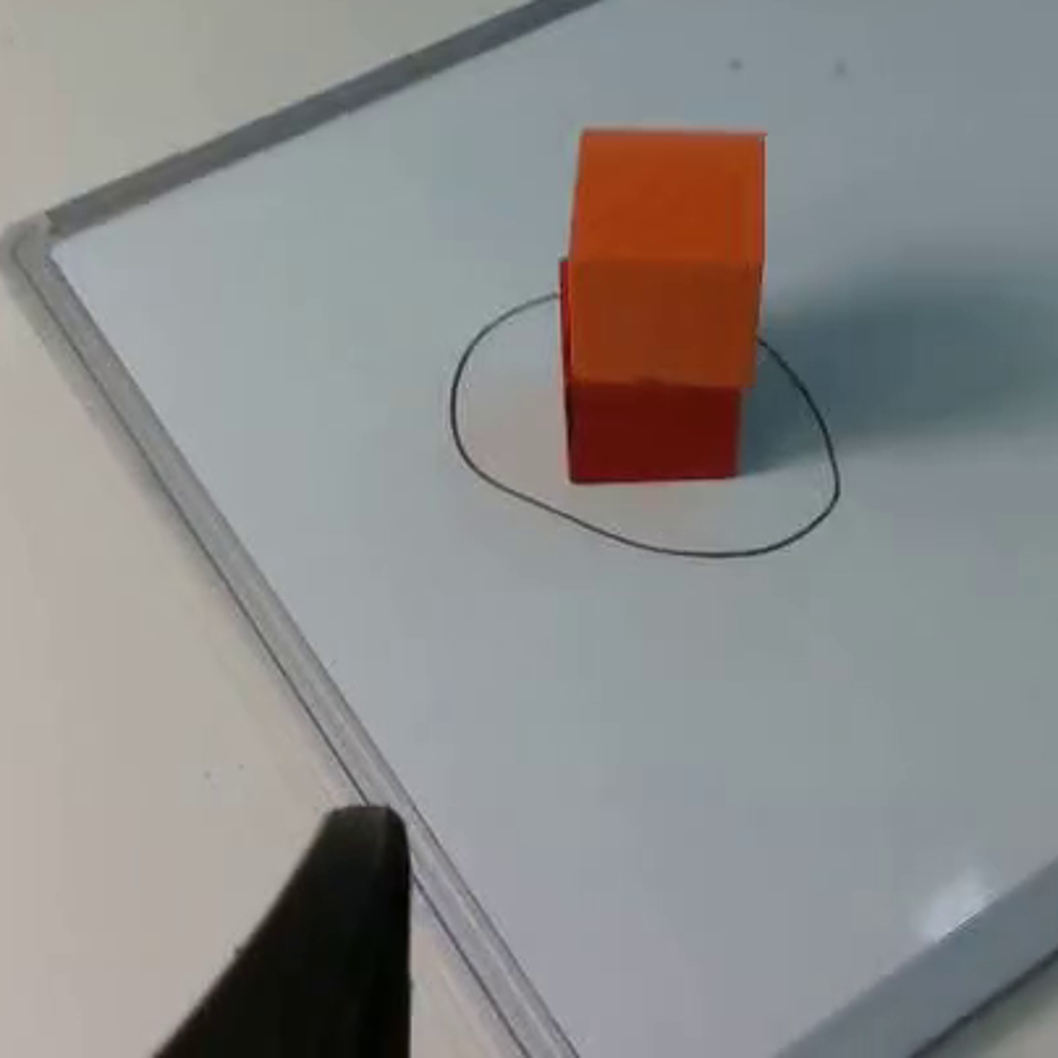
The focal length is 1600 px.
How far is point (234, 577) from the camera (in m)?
0.472
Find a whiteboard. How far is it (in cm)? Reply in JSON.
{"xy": [784, 802], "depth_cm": 41.0}
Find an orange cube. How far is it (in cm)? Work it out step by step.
Pixel: (669, 205)
Endpoints: (660, 380), (671, 131)
Size in pixels = √((671 − 660)² + (380 − 131)²) = 249 px
Actual size ≈ 6.6 cm
Depth = focal length × actual size / size in pixels = 1600 × 6.6 / 249 = 42.4 cm
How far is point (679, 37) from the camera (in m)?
0.623
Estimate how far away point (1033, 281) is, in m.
0.520
